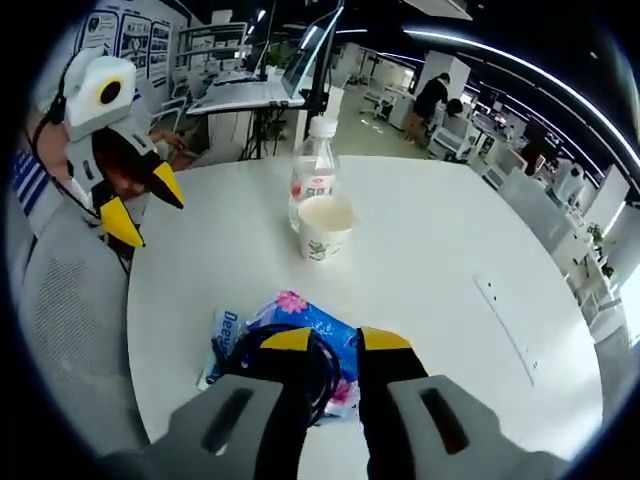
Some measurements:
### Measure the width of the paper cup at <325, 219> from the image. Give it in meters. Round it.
0.06 m

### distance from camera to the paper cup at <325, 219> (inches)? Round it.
10 in

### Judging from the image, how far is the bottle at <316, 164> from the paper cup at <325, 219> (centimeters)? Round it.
7 cm

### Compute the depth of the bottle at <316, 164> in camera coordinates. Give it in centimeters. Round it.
24 cm

